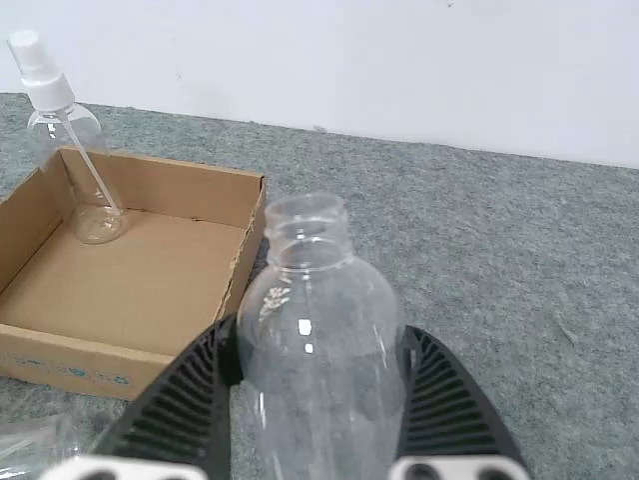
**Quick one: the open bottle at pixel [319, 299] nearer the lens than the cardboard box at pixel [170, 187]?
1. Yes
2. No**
1

